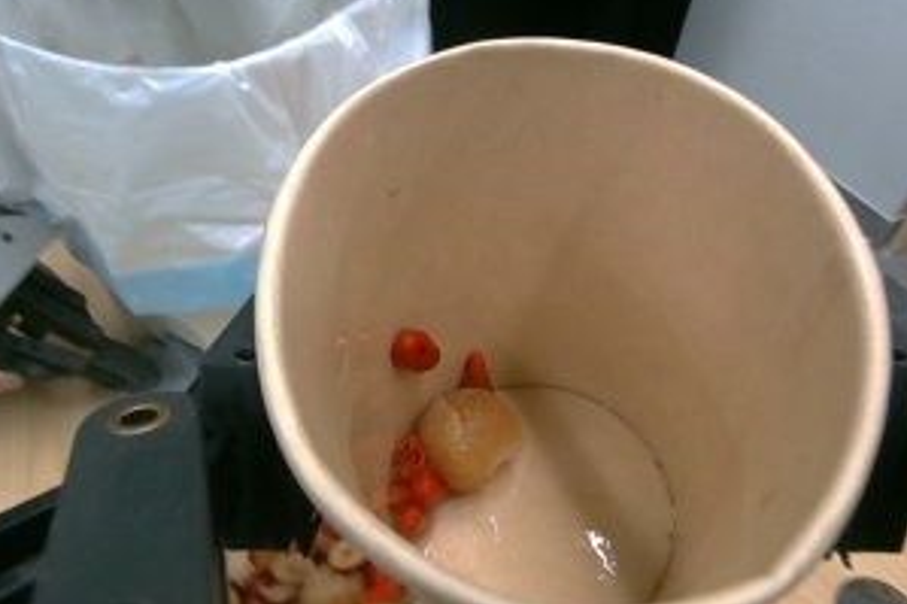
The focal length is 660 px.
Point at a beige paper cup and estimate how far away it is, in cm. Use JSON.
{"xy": [550, 204], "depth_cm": 12.0}
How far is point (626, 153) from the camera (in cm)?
10.4
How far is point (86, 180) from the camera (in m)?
0.284
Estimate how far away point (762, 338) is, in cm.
9.1
